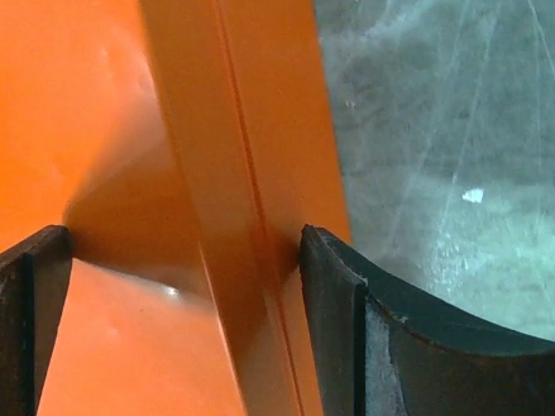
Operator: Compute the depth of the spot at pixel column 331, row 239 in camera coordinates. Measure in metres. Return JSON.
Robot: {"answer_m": 0.131}
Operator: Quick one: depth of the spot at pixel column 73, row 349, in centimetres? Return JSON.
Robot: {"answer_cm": 16.2}
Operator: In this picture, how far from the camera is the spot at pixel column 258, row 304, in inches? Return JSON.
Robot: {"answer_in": 5.5}
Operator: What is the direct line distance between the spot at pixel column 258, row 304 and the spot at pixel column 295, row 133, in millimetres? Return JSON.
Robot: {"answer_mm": 48}
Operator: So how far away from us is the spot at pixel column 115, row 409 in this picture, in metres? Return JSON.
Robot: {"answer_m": 0.164}
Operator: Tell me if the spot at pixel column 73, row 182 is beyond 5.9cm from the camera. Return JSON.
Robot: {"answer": true}
